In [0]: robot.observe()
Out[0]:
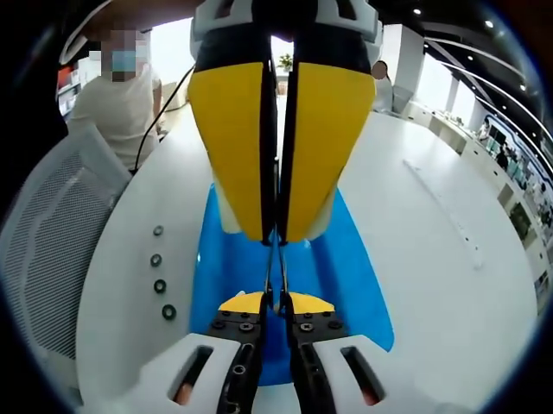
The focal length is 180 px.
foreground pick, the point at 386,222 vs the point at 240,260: the point at 240,260
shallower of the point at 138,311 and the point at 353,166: the point at 138,311
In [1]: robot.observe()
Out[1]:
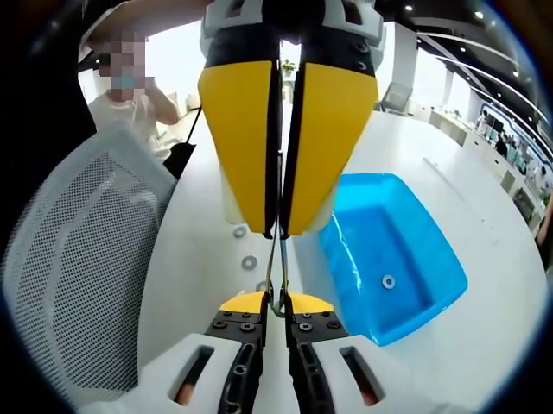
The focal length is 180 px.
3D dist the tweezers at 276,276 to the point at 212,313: 0.07 m
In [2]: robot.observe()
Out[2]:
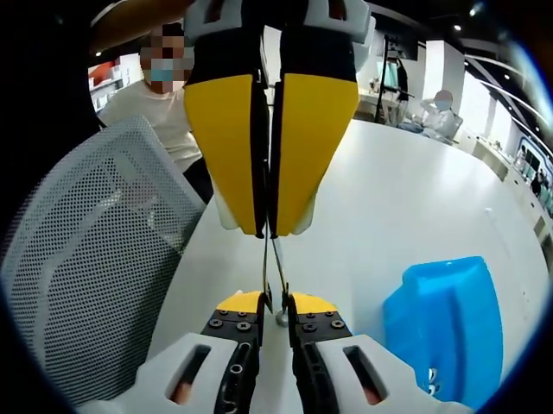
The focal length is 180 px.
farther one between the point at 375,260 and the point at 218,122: the point at 375,260
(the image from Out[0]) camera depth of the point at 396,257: 0.18 m
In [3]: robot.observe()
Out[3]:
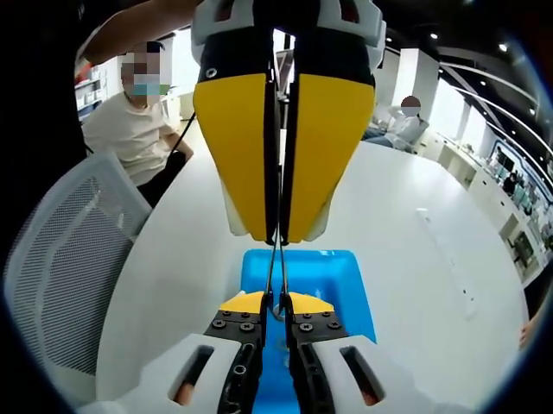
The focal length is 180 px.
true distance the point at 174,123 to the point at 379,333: 3.64 m
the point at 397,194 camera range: 0.39 m
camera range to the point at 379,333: 0.16 m
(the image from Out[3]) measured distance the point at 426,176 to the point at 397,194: 0.32 m
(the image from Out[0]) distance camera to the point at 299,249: 0.18 m
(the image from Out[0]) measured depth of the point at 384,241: 0.19 m
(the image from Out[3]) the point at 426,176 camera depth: 0.53 m
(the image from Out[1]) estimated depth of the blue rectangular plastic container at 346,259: 0.13 m
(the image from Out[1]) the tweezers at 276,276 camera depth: 0.17 m
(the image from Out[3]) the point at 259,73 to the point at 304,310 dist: 0.10 m
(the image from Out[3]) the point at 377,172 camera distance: 0.47 m
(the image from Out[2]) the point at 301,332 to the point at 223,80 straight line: 0.09 m
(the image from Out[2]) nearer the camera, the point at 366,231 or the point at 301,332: the point at 301,332
